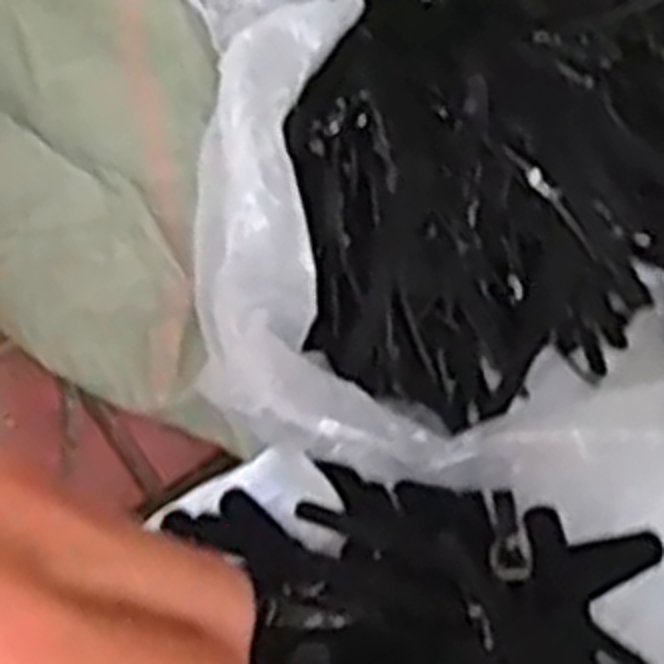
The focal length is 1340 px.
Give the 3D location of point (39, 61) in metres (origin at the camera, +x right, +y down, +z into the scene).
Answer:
(-0.163, -0.151, 0.730)

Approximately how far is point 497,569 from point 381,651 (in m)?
0.065

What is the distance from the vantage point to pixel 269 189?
0.657 meters

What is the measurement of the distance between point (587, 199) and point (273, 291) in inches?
6.80

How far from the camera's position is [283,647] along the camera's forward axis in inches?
23.74

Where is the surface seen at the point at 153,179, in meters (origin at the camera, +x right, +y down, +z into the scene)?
(-0.093, -0.079, 0.693)

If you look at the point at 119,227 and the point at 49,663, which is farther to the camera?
the point at 119,227

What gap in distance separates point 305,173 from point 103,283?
12.0 centimetres

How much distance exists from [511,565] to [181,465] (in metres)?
0.180

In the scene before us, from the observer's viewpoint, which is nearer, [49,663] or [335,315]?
[49,663]

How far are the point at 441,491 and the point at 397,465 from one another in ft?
0.089

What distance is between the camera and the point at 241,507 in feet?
2.208

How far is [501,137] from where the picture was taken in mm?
669

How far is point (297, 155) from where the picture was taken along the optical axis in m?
0.700

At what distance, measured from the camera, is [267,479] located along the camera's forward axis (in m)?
0.677

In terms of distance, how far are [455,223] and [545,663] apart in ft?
0.682

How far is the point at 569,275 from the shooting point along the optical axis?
0.702m

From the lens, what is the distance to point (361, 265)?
0.677 m

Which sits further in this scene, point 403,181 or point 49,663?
point 403,181

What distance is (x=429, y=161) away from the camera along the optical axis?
2.232 ft

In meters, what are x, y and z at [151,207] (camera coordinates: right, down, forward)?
(-0.094, -0.065, 0.692)
